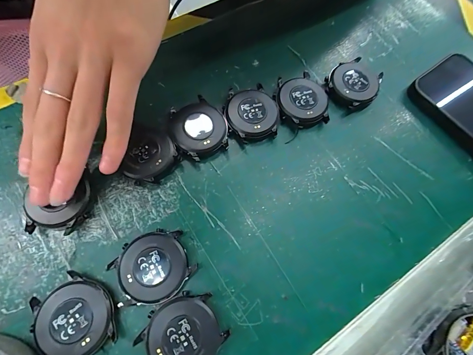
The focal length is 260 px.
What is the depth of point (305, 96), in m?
0.225
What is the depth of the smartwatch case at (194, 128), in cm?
21.6
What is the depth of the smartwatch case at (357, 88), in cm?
24.1
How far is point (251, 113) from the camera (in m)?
0.216
